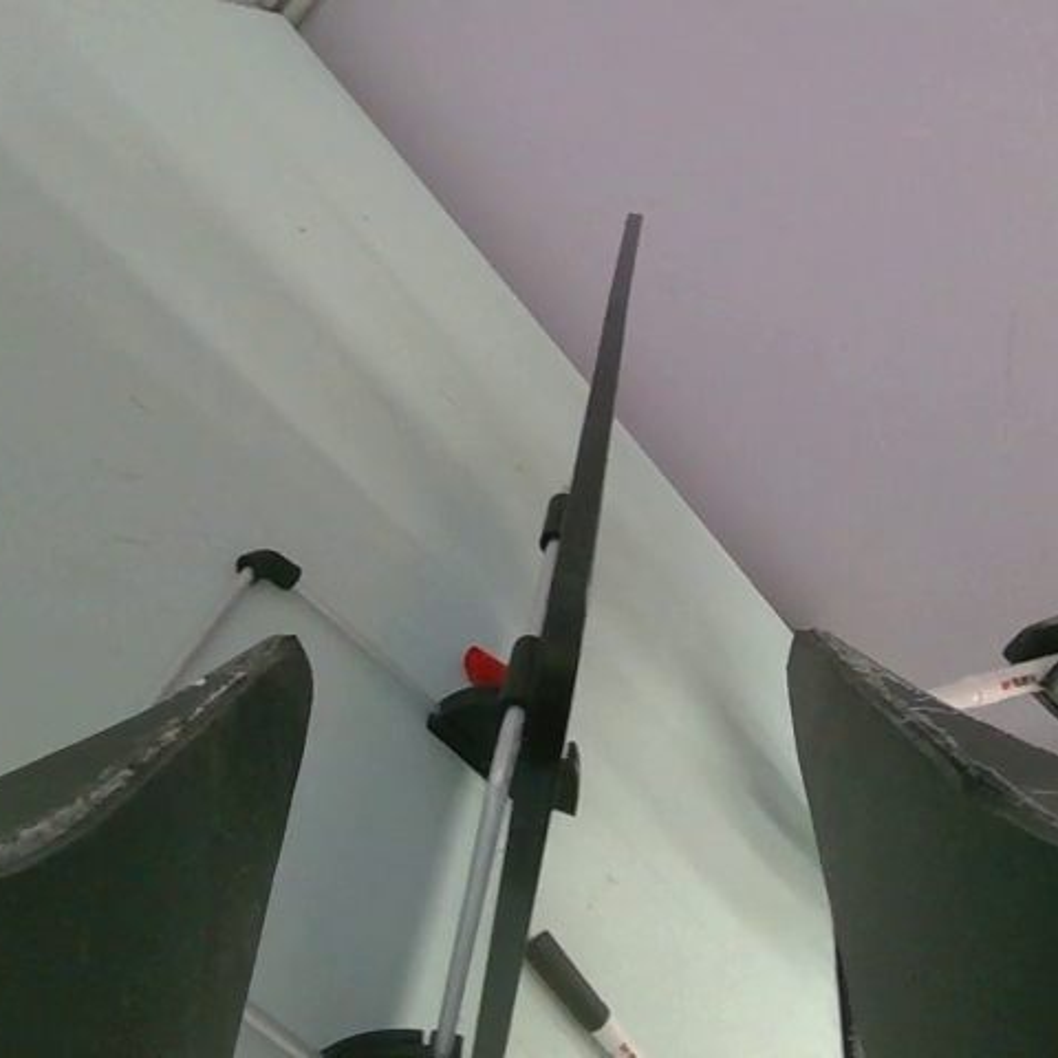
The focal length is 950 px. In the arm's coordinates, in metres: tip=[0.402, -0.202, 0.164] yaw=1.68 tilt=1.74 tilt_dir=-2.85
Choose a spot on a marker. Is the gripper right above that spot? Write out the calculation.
Marker: pixel (552, 964)
Spot straight below the gripper: (32, 1013)
Offset right in the picture ≈ 0.168 m
Offset up in the picture ≈ 0.080 m
Picture right, in the arm's axes = (cos(yaw), sin(yaw)) = (cos(1.68), sin(1.68)) = (-0.109, 0.994)
Picture up, in the arm's axes = (-sin(yaw), cos(yaw)) = (-0.994, -0.109)
Move = offset right × picture right + offset up × picture up = 0.168 × (-0.109, 0.994) + 0.080 × (-0.994, -0.109) = (-0.098, 0.158) m
Target = tip + move = (0.402, -0.202) + (-0.098, 0.158) = (0.304, -0.044) m
Length of the move = √((-0.098)² + 0.158²) = 0.186 m
Lined up (within 0.02 m)? 0.186 ≥ 0.02, so no
